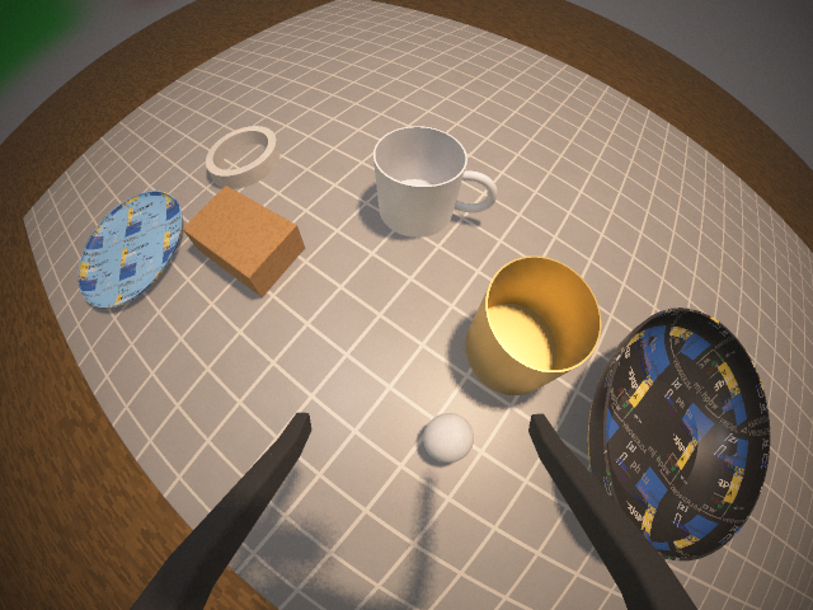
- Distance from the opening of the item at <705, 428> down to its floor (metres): 0.069 meters
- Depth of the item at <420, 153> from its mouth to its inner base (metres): 0.074 meters
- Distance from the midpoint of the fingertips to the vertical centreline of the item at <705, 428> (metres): 0.246 meters
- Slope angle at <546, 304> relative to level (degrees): 89°
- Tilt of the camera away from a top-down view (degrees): 25°
